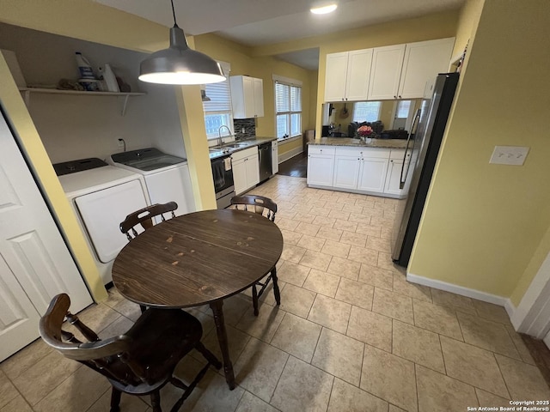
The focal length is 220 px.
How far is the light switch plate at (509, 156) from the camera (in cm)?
135.8
